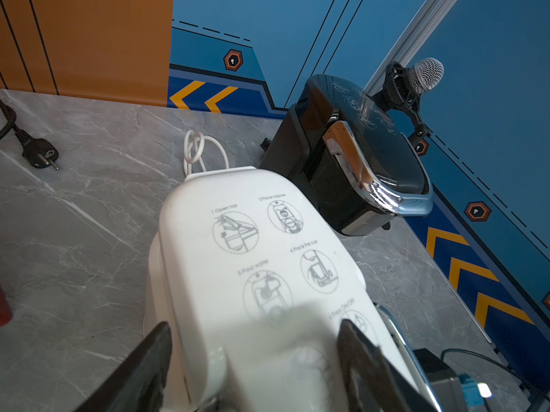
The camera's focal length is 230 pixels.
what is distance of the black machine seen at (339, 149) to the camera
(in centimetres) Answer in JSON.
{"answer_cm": 23.3}
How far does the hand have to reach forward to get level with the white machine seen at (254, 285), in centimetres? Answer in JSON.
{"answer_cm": 1.2}
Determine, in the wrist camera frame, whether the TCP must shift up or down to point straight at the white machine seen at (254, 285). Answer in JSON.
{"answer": "up"}
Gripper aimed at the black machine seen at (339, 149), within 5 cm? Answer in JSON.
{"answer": false}
